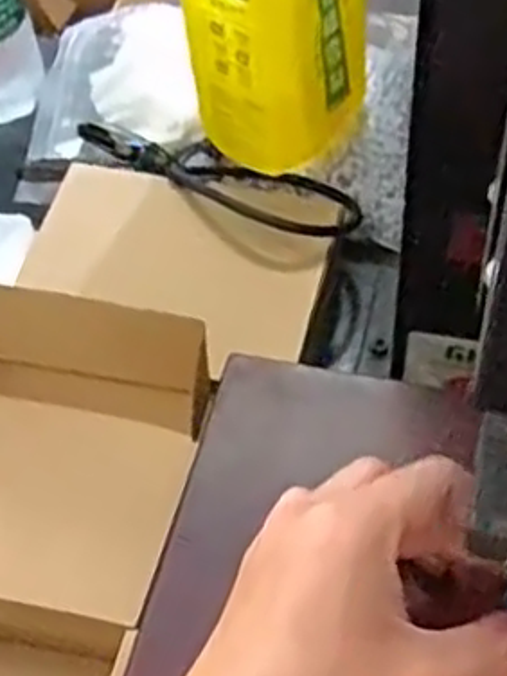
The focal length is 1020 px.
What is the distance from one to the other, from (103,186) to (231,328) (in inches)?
5.03

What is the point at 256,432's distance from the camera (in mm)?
417

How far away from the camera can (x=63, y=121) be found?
0.696m

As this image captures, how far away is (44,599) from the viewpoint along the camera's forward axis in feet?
1.599

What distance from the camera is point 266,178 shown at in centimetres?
64.7

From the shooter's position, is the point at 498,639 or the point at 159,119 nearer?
the point at 498,639

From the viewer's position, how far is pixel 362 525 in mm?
308

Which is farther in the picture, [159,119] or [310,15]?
[159,119]

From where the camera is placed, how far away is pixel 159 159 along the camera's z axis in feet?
2.056

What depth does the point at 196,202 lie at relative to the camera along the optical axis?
598mm

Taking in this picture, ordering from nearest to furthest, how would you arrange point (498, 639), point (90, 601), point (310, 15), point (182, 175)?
point (498, 639)
point (90, 601)
point (310, 15)
point (182, 175)

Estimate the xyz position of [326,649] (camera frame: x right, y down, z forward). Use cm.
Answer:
(2.2, 9.3, 29.7)

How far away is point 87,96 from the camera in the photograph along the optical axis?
0.708 metres

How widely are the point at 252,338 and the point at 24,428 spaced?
0.409ft

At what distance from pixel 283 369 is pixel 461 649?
0.154 m

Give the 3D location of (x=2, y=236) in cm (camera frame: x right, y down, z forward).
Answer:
(-14.8, -5.9, 62.2)

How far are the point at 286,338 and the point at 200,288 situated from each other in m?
0.060

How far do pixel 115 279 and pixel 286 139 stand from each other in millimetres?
130

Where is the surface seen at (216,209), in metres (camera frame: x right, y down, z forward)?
(-0.021, -0.072, 0.595)

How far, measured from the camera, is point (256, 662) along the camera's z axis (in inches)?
11.76

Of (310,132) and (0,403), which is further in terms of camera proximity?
(310,132)

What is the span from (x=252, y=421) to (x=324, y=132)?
257 mm

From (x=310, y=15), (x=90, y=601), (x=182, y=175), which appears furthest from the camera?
(x=182, y=175)
